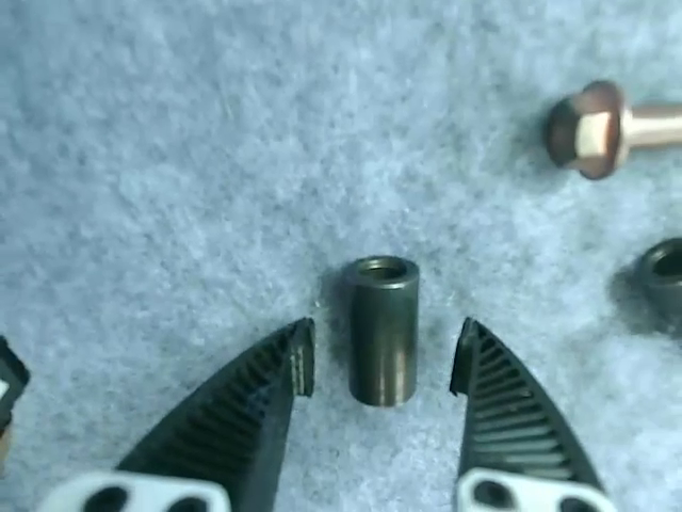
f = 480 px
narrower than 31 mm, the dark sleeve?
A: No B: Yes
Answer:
B
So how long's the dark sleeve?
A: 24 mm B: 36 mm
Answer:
B
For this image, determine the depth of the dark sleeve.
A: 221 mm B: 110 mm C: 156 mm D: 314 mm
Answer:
B
